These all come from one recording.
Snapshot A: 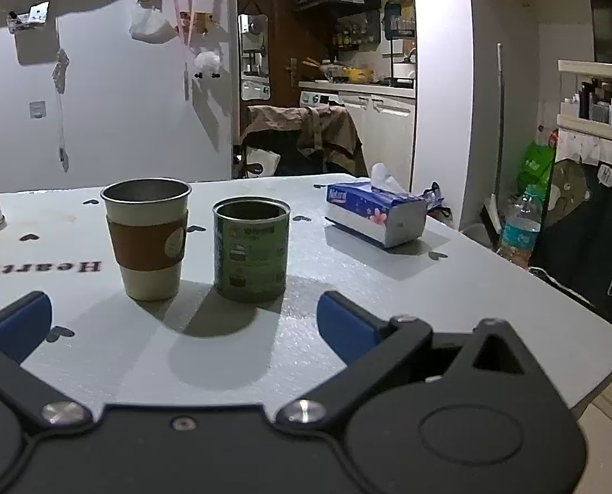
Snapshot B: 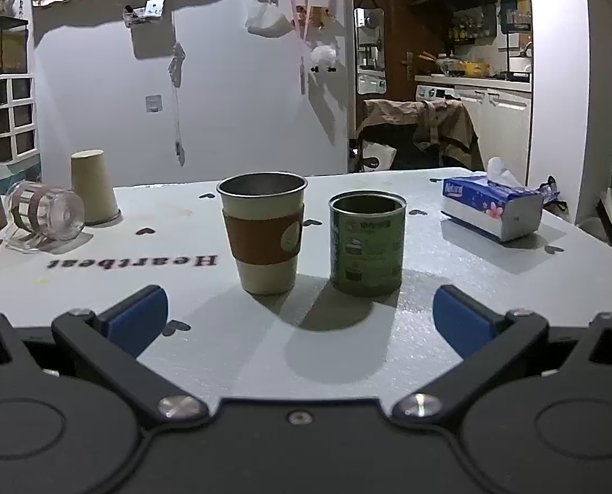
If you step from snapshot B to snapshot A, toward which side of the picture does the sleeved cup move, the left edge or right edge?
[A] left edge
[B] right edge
[A]

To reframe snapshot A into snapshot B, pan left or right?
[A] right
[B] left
[B]

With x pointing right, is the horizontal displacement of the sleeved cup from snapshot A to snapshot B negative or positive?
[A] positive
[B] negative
[A]

